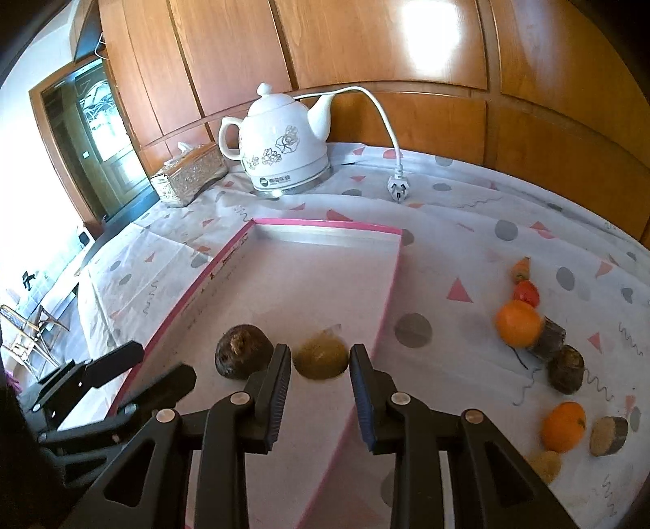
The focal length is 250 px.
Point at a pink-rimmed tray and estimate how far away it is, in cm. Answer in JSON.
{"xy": [228, 252], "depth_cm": 27.4}
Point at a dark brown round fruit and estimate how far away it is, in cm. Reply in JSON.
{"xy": [243, 351], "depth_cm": 17.3}
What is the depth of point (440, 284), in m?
0.21
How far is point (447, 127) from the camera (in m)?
0.32
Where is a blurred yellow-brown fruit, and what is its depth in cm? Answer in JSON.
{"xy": [321, 354], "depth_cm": 10.9}
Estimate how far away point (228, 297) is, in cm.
25.3
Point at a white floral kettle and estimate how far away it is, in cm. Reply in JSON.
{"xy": [284, 151], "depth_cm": 34.2}
